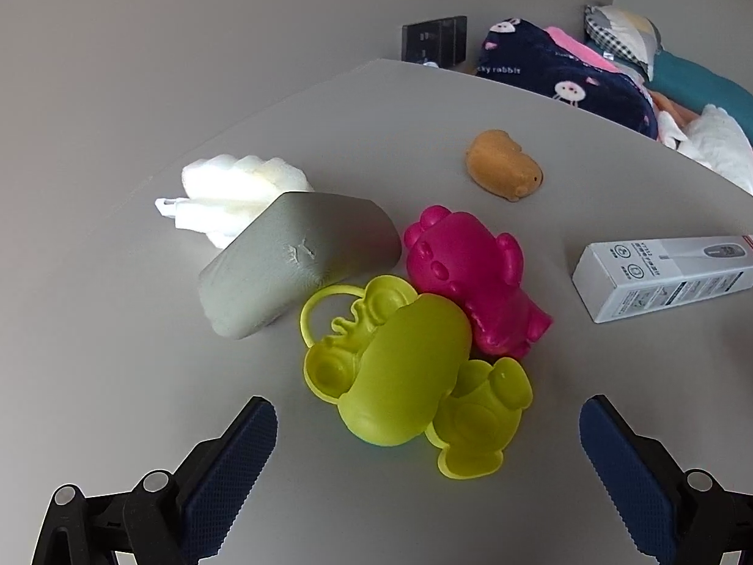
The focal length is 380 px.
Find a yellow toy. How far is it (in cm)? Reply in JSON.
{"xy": [399, 375], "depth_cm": 10.5}
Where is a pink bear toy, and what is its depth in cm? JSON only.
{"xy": [457, 262], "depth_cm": 12.9}
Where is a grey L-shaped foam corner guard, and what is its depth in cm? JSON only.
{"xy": [307, 242], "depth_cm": 10.9}
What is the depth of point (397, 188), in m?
0.209
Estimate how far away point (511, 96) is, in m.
0.318
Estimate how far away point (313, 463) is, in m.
0.115
